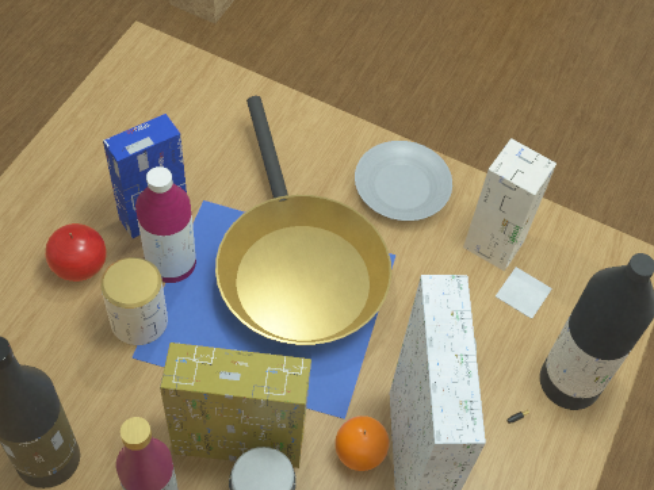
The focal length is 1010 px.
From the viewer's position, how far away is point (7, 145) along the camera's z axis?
2.298 m

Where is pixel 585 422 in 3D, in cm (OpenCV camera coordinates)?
(34.9, 24.1, 133.4)

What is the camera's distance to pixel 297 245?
57.21 inches

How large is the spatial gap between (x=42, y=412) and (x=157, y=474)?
0.454 feet

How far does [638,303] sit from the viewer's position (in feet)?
3.704

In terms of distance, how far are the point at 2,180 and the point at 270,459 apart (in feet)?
1.984

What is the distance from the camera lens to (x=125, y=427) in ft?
3.464

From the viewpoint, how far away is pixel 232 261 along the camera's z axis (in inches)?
55.73

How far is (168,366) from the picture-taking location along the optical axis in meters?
1.126

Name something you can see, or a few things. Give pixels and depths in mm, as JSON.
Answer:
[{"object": "plate", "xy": [404, 180], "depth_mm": 1528}, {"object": "box", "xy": [233, 401], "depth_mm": 1123}, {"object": "jar", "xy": [262, 489], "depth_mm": 1166}]

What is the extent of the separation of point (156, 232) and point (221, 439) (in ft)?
0.912

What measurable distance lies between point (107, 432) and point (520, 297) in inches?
23.33

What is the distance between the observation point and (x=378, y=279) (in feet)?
4.623

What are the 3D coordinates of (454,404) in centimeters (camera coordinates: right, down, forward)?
(12.7, 16.0, 100.1)

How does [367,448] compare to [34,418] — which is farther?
[367,448]

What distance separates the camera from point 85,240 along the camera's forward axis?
136.3 cm
